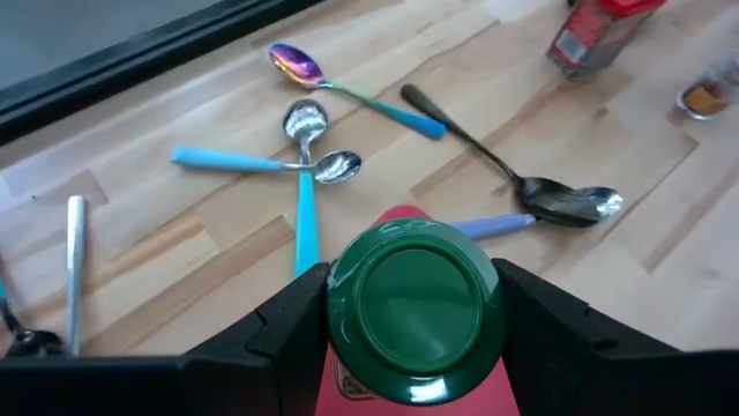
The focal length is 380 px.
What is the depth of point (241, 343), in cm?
6.2
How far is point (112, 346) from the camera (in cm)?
24.8
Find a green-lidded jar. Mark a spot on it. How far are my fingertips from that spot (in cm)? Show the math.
Where the fingertips would meet: at (407, 277), depth ≈ 11.0 cm
Green-lidded jar: at (412, 311), depth ≈ 8.8 cm
Ahead = object depth - fingertip depth = 8.8 - 11.0 = -2.2 cm
Right of the fingertips ≈ -0.1 cm
Down from the fingertips ≈ 0.4 cm
Distance = √(ahead² + right² + down²) = √((-2.2)² + (-0.1)² + 0.4²) = 2.2 cm
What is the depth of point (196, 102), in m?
0.333
